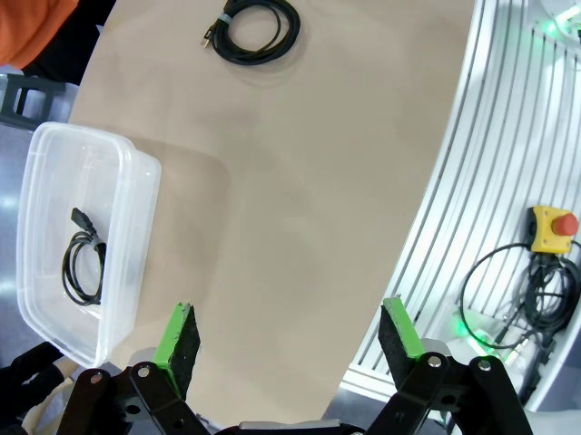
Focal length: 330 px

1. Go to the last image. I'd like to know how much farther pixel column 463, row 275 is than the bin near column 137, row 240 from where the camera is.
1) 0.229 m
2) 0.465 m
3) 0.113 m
3) 0.113 m
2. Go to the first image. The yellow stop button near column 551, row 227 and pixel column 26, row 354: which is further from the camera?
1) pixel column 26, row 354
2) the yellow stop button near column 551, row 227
1) pixel column 26, row 354
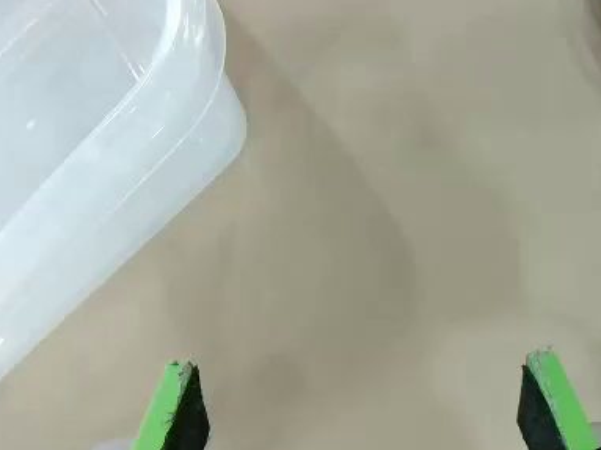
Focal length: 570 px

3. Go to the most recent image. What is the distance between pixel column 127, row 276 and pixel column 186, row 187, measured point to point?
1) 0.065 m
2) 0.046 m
1) 0.065 m
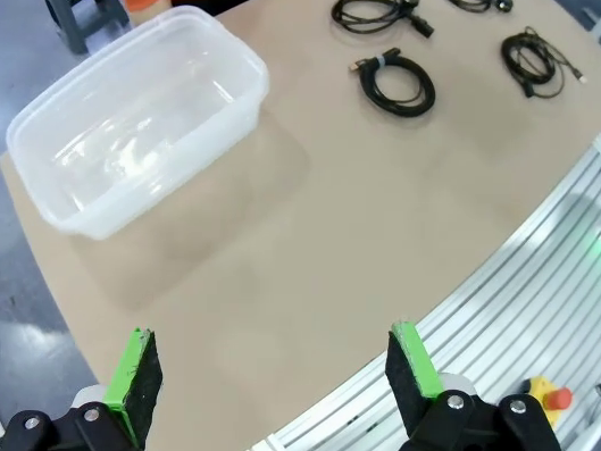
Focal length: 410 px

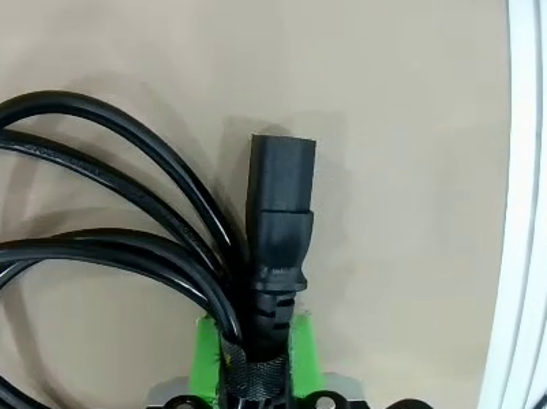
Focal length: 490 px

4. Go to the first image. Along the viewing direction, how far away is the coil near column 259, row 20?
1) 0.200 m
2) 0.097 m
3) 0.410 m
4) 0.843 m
3) 0.410 m
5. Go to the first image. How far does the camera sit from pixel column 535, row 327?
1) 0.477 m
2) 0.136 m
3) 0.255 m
1) 0.477 m
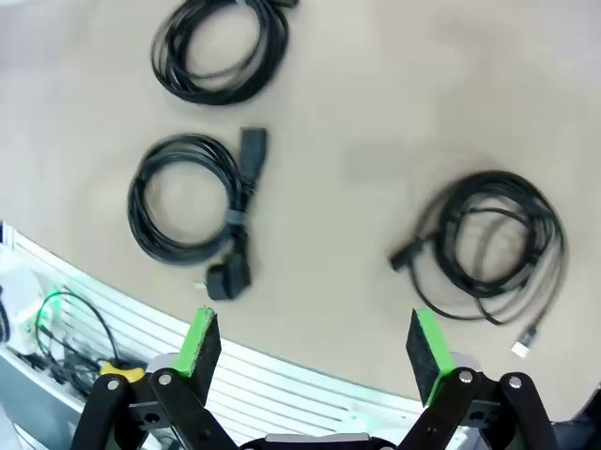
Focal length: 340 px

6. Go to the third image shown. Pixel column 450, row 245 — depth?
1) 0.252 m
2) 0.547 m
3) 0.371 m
2) 0.547 m
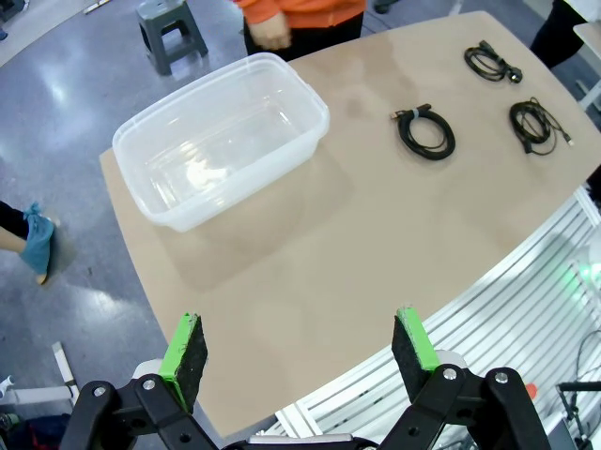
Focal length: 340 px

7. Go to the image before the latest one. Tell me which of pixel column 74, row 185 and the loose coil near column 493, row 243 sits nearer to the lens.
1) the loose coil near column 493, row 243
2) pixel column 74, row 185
1) the loose coil near column 493, row 243
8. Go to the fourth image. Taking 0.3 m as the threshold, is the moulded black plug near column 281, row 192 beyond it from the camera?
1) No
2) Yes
1) No
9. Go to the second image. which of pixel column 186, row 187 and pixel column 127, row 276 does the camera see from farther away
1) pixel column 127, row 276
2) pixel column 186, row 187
1) pixel column 127, row 276
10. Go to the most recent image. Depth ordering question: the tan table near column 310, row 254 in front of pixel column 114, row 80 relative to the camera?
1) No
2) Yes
2) Yes
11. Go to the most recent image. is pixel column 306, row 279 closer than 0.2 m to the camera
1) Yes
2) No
2) No
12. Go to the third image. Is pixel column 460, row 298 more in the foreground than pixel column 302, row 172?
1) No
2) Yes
1) No
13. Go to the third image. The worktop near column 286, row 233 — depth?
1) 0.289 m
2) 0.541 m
2) 0.541 m
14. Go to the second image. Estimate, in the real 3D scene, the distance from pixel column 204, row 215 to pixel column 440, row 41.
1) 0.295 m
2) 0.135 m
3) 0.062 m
2) 0.135 m
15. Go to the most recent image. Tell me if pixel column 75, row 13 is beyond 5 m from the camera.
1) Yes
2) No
2) No
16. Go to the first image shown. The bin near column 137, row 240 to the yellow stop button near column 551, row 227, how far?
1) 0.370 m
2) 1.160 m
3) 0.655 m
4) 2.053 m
3) 0.655 m
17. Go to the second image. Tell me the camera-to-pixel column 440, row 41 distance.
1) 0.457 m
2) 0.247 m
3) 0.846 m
2) 0.247 m
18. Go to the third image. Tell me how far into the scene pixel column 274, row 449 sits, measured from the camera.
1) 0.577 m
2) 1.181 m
1) 0.577 m
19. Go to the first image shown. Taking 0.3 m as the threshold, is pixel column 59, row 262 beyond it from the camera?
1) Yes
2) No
1) Yes
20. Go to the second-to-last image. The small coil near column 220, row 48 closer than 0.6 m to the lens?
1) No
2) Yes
2) Yes
